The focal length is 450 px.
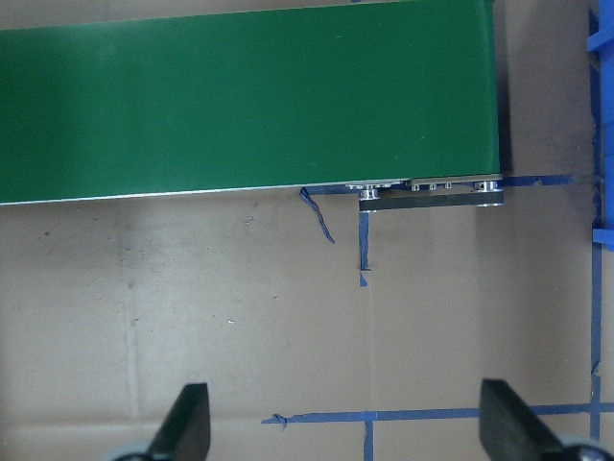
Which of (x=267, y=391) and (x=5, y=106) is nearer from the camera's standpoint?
(x=5, y=106)

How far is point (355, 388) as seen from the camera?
1.546 ft

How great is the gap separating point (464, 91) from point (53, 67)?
0.360 metres

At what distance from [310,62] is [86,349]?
371 millimetres

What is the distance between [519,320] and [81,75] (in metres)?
0.483

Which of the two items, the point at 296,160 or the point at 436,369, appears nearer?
the point at 296,160

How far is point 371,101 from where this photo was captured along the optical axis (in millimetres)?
386

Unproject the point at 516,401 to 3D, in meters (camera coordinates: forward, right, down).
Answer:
(0.127, 0.059, 0.049)

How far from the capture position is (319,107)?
0.387 meters

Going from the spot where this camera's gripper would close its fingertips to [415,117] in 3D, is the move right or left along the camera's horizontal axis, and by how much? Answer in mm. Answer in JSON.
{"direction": "right", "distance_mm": 81}

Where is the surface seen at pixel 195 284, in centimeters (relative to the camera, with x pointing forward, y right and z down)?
(46.9, -11.9, 5.7)

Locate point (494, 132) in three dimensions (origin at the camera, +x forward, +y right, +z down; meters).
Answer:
(0.385, 0.160, -0.085)

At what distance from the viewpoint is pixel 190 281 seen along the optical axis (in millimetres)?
469

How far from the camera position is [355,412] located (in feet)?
1.549

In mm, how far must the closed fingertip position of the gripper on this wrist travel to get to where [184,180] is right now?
278

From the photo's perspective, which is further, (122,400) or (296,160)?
(122,400)

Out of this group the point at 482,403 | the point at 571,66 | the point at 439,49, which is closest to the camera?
the point at 482,403

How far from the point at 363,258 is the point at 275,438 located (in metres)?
0.213

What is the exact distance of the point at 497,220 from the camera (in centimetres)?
45.9

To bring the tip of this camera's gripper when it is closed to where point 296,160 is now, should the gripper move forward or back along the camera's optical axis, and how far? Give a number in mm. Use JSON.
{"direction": "forward", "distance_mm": 228}

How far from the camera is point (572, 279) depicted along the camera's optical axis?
0.461 m

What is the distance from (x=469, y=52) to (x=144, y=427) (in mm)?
491

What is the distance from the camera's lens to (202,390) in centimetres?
13.9

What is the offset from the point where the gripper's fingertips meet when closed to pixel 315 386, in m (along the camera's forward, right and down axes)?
(0.312, -0.005, 0.107)

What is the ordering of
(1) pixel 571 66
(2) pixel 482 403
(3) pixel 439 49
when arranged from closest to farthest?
1. (2) pixel 482 403
2. (3) pixel 439 49
3. (1) pixel 571 66

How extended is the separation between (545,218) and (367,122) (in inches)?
8.66

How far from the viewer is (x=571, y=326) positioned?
1.520 feet
